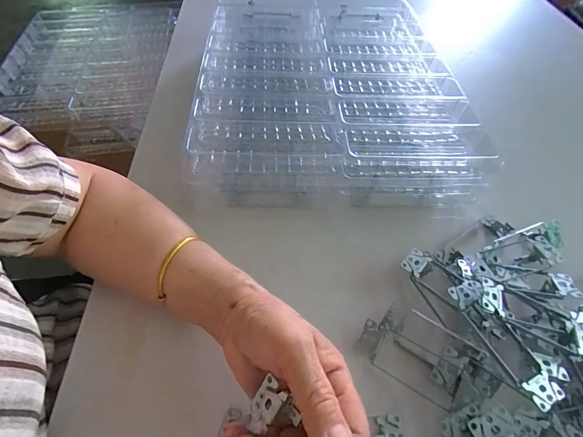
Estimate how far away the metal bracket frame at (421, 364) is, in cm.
29.8
